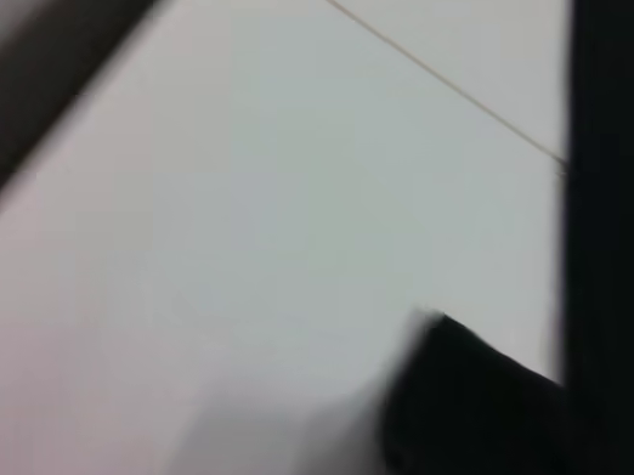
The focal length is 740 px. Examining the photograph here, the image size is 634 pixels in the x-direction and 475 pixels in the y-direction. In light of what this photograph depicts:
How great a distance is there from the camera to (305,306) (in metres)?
0.270

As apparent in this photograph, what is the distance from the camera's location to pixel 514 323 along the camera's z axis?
0.329 meters

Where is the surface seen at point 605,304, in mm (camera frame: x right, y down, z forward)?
(142, 33, 372)

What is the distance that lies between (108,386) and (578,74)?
0.388 m

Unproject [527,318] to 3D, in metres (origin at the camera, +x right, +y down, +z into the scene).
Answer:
(0.094, 0.036, 0.335)

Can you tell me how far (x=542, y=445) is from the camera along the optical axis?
30.0 centimetres

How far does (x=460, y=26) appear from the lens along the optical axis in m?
0.444

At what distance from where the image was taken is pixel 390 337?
0.285 metres

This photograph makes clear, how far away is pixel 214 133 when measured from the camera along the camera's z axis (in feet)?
0.953

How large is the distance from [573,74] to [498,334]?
23.8 centimetres

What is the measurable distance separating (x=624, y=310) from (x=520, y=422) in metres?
0.112

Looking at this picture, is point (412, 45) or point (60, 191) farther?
point (412, 45)

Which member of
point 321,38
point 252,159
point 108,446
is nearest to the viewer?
point 108,446

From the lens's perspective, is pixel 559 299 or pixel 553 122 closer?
pixel 559 299

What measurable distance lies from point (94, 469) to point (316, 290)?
10.6 cm

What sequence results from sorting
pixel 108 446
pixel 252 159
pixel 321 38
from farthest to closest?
1. pixel 321 38
2. pixel 252 159
3. pixel 108 446

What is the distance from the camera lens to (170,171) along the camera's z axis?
0.268 meters

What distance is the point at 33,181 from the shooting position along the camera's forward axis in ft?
0.778

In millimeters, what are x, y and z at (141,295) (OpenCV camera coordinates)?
(-56, 19, 236)

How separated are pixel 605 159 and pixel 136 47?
0.948 ft

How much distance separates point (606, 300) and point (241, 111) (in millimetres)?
206

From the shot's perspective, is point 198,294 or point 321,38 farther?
point 321,38

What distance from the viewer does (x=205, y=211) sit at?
10.54 inches
